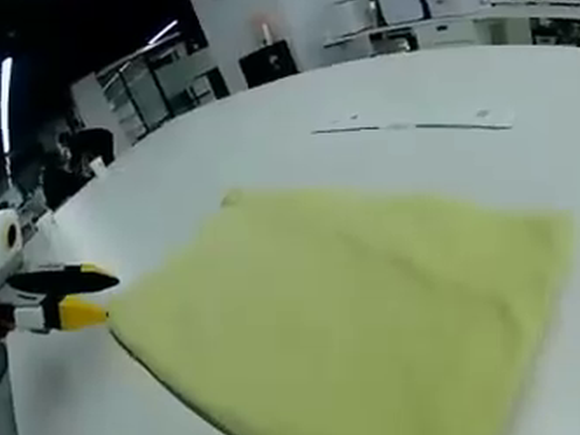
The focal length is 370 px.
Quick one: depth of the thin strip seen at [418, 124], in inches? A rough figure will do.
The camera is 17 inches from the thin strip seen at [418, 124].
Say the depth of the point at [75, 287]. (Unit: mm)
I'd estimate 363 millimeters.
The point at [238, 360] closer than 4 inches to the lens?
no
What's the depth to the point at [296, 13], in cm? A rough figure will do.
262 centimeters from the camera.
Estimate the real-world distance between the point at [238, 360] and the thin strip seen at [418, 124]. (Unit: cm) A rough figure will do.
My estimate is 36 centimeters.
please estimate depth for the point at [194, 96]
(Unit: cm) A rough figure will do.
Looks like 617 centimeters.
